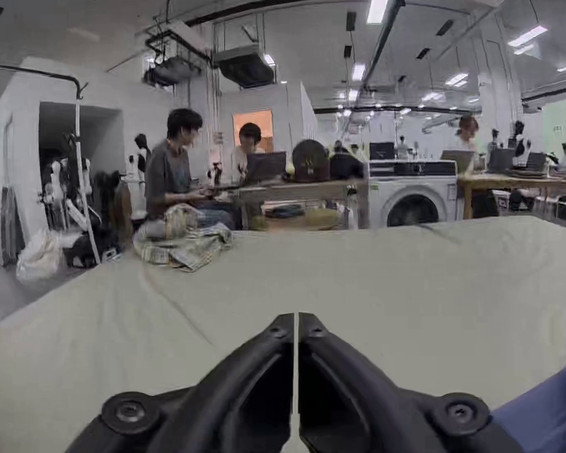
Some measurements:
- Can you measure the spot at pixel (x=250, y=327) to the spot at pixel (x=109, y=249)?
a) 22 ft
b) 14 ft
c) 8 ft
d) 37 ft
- c)
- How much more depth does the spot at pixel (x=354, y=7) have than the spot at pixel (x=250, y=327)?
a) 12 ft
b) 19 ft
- a)
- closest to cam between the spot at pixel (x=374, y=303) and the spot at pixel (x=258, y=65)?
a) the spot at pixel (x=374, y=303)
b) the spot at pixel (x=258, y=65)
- a)
